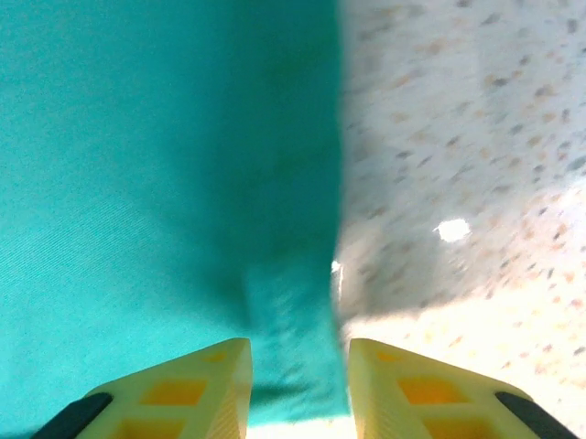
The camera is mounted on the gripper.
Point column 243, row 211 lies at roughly 8.9 cm from the camera.
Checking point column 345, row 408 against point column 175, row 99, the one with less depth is point column 175, row 99.
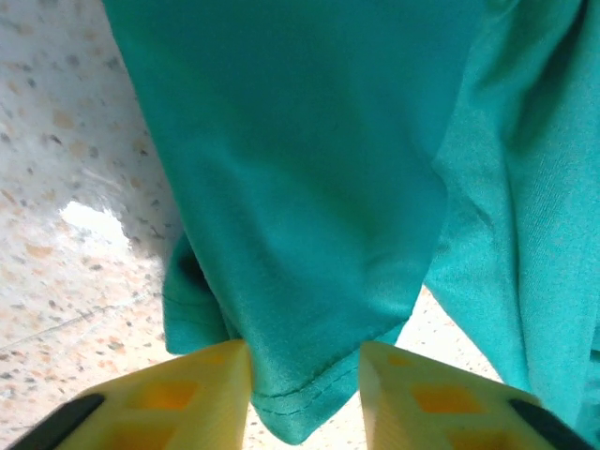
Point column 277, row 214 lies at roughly 9.2 cm from the camera.
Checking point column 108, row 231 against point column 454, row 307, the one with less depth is point column 108, row 231.
